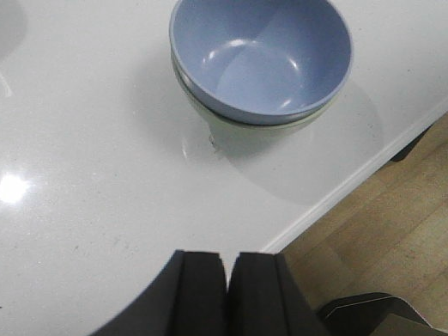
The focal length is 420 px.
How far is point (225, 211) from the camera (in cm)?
32.9
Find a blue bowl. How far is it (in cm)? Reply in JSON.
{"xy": [262, 62], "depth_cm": 36.4}
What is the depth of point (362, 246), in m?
1.141
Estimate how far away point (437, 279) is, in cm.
111.9
